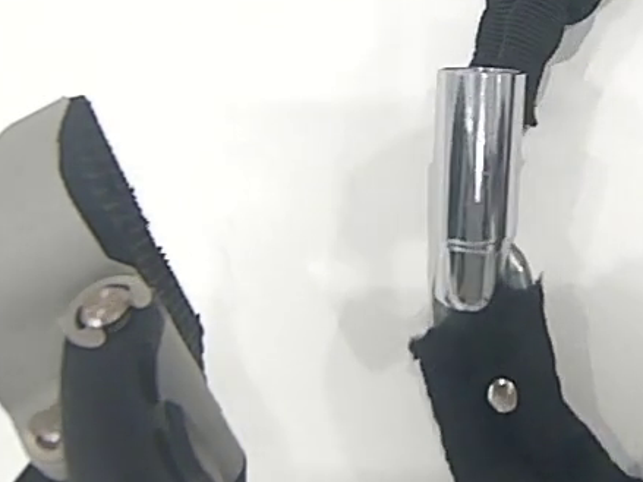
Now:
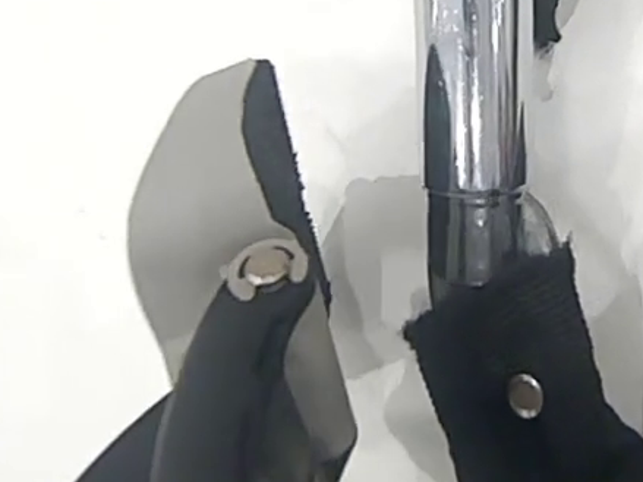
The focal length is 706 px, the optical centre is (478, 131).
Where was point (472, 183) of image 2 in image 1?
[474, 238]
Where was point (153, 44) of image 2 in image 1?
[186, 100]
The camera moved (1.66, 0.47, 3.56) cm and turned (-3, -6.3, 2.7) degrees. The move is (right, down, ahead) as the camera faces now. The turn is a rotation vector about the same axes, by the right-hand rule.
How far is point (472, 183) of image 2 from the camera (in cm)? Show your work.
Match in image 1: (474, 238)
Lens distortion: small
With the camera's turn undone = (474, 238) rotated by (3, 6.3, -2.7) degrees = (556, 199)
Disparity in x = 556 − 472 = 84 px
Pixels from centre = 556 − 478 = 78 px
Depth = (focal length × move right − pixels from centre × move ahead) ÷ disparity = (706 × 1.66 − 78 × 3.56) ÷ 84 = (1171.96 − 277.68) ÷ 84 = 894.28 ÷ 84 = 10.6 cm
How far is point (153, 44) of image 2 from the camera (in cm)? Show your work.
Match in image 1: (186, 100)
Lens distortion: small
With the camera's turn undone = (186, 100) rotated by (3, 6.3, -2.7) degrees = (271, 76)
Disparity in x = 271 − 153 = 118 px
Pixels from centre = 271 − 478 = -207 px
Depth = (focal length × move right − pixels from centre × move ahead) ÷ disparity = (706 × 1.66 − (-207) × 3.56) ÷ 118 = (1171.96 − (-736.92)) ÷ 118 = 1908.88 ÷ 118 = 16.2 cm
